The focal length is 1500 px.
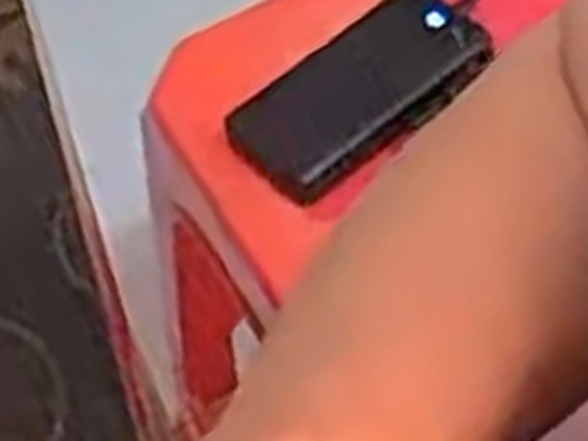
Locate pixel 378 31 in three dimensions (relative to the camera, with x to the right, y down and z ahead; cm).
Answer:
(5.2, -11.5, 90.8)

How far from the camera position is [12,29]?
473 mm

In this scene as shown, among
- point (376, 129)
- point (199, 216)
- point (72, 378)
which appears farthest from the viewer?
point (199, 216)

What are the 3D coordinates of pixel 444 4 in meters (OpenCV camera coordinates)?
(0.093, -0.134, 0.924)

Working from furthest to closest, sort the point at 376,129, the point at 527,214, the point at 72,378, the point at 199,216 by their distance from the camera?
the point at 199,216 → the point at 376,129 → the point at 72,378 → the point at 527,214

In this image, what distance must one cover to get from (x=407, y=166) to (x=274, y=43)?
0.587m

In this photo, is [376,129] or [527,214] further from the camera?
[376,129]

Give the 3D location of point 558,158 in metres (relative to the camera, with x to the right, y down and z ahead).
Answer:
(0.064, -0.015, 0.363)

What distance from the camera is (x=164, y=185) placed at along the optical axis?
3.208 ft

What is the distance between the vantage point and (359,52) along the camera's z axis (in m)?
0.900

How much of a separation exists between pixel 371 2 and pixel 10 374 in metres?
0.612

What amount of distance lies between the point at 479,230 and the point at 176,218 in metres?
0.638

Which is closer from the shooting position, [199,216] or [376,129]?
[376,129]

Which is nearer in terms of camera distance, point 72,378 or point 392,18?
point 72,378

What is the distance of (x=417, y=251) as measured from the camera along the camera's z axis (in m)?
0.365

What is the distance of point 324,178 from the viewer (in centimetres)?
85.3

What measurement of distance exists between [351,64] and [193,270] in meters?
0.187

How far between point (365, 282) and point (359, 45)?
55.4cm

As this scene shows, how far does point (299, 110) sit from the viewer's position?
2.850 ft

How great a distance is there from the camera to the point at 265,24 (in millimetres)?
973

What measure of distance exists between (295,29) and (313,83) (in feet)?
0.334

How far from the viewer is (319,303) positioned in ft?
1.198

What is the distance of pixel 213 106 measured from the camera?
96.9cm
